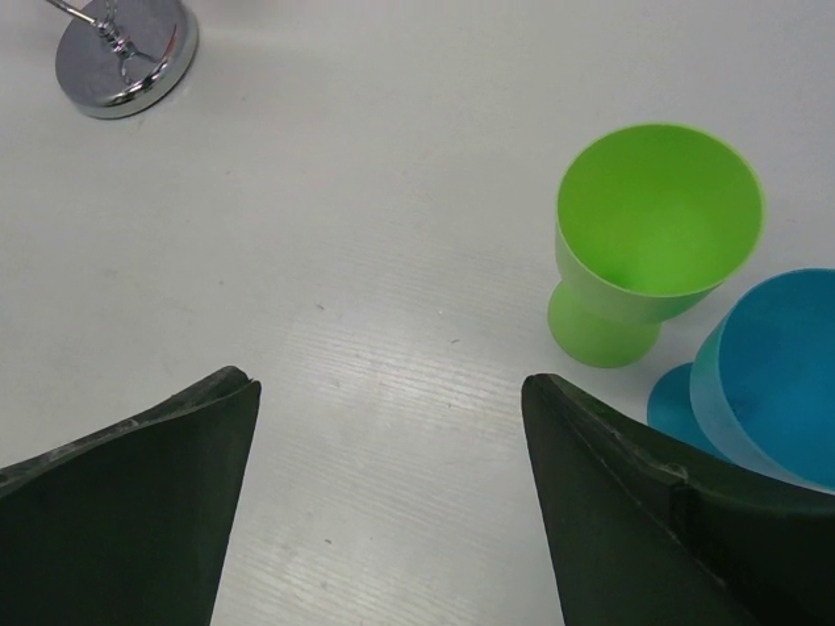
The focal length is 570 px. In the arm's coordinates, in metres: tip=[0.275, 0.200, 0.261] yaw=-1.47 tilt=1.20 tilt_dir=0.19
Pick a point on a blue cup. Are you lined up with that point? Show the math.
Blue cup: pixel (813, 395)
Going straight down, the gripper lands at: (474, 454)
Offset right in the picture ~ 0.175 m
Offset up in the picture ~ 0.020 m
Picture right, in the arm's axes = (cos(yaw), sin(yaw)) = (cos(-1.47), sin(-1.47)) = (0.101, -0.995)
Picture up, in the arm's axes = (-sin(yaw), cos(yaw)) = (0.995, 0.101)
Move = offset right * picture right + offset up * picture up = 0.175 * (0.101, -0.995) + 0.020 * (0.995, 0.101) = (0.038, -0.172) m
New position = tip + move = (0.275, 0.200) + (0.038, -0.172) = (0.313, 0.028) m
Distance to move = sqrt(0.038**2 + (-0.172)**2) = 0.176 m
Lined up (within 0.02 m)? 0.176 >= 0.02, so no
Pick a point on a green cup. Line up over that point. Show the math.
Green cup: pixel (658, 204)
Going straight down, the gripper lands at: (474, 454)
Offset right in the picture ~ 0.107 m
Offset up in the picture ~ 0.112 m
Picture right, in the arm's axes = (cos(yaw), sin(yaw)) = (cos(-1.47), sin(-1.47)) = (0.101, -0.995)
Picture up, in the arm's axes = (-sin(yaw), cos(yaw)) = (0.995, 0.101)
Move = offset right * picture right + offset up * picture up = 0.107 * (0.101, -0.995) + 0.112 * (0.995, 0.101) = (0.122, -0.095) m
New position = tip + move = (0.275, 0.200) + (0.122, -0.095) = (0.397, 0.105) m
Distance to move = sqrt(0.122**2 + (-0.095)**2) = 0.155 m
Lined up before the move (within 0.02 m)? 0.155 >= 0.02, so no
